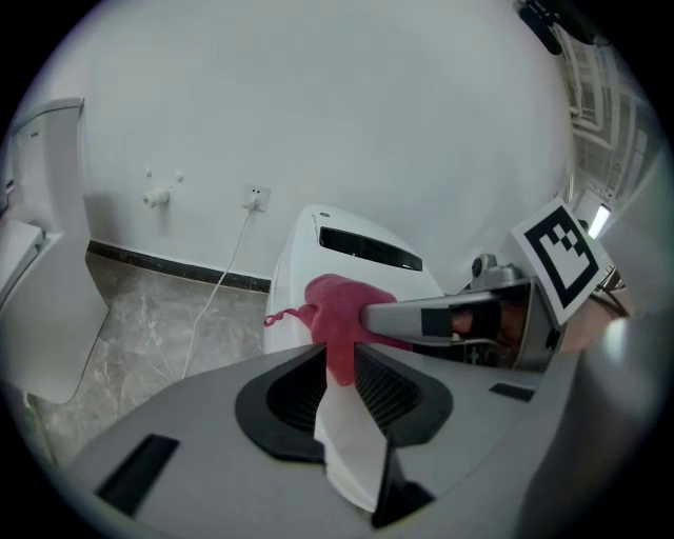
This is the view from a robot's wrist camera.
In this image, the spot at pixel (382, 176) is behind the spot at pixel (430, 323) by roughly 16 inches.
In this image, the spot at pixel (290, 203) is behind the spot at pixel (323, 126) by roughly 5 inches.
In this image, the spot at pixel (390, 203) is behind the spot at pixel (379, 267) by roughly 11 inches.
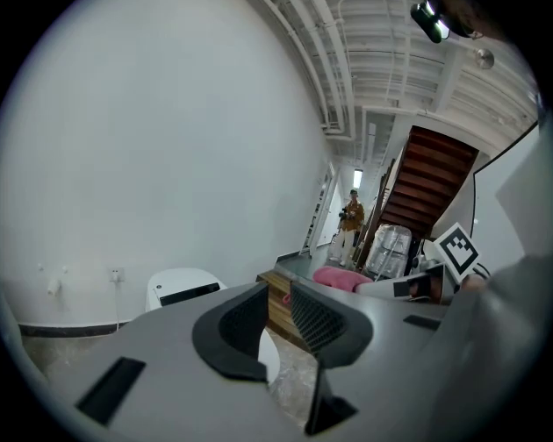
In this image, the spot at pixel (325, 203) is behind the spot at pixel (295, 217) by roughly 48 inches.
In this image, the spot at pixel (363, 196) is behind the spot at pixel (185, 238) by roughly 128 inches.
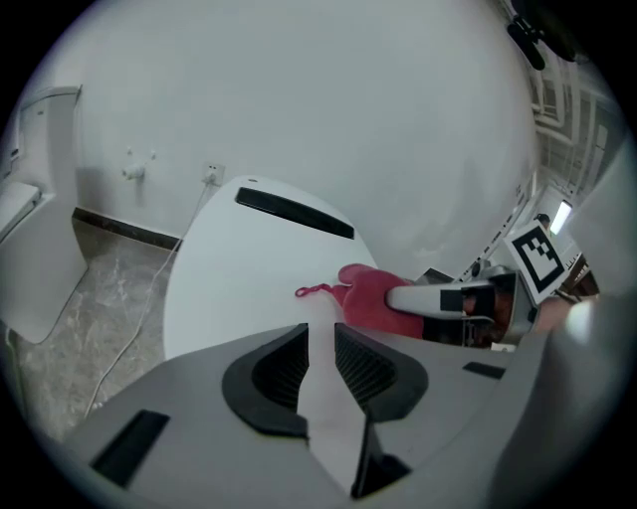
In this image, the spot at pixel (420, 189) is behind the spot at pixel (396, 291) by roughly 20 inches.
